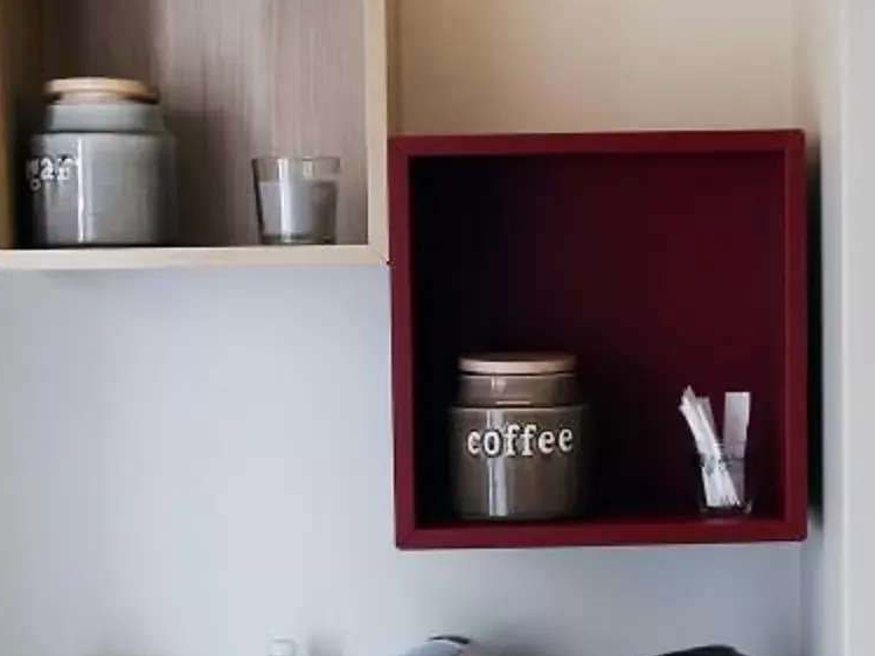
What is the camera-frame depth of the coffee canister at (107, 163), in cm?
198.7
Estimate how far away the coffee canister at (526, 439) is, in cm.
201.8
